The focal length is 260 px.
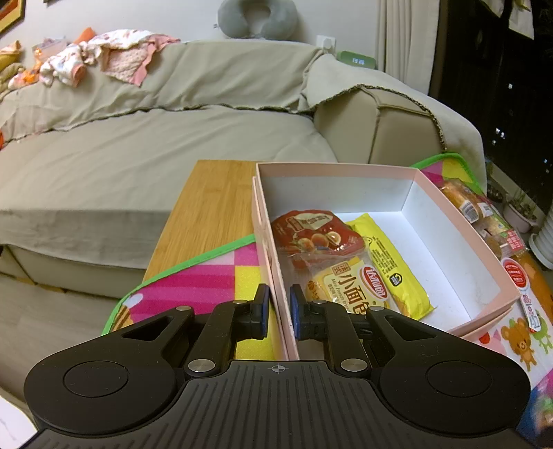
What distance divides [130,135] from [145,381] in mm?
764

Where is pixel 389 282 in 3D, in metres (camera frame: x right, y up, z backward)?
(0.096, -0.047, -0.208)

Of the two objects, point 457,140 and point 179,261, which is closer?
point 179,261

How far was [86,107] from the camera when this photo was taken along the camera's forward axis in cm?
79.8

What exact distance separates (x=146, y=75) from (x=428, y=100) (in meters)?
0.942

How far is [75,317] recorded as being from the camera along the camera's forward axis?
0.620 meters

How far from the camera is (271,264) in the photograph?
16.3cm

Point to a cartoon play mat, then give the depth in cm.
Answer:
(194, 280), 21.7 cm

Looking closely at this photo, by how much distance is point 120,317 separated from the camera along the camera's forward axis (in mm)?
176

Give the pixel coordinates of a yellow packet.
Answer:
[391,263]

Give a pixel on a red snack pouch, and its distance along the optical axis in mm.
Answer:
(316, 231), 242 mm

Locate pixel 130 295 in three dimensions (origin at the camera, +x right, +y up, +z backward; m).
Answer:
(-0.130, -0.059, -0.197)

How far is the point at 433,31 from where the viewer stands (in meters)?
0.509

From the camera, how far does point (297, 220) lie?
25.6cm

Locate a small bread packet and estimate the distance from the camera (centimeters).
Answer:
[349,287], 17.5 centimeters

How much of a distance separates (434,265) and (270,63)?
874 millimetres

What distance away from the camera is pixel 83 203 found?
17.34 inches

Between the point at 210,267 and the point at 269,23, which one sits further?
the point at 269,23

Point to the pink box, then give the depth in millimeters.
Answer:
(346, 171), 264 millimeters

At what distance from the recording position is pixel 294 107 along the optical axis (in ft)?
2.915

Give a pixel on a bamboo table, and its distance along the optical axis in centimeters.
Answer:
(214,193), 33.7 centimeters

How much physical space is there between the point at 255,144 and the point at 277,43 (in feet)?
1.661
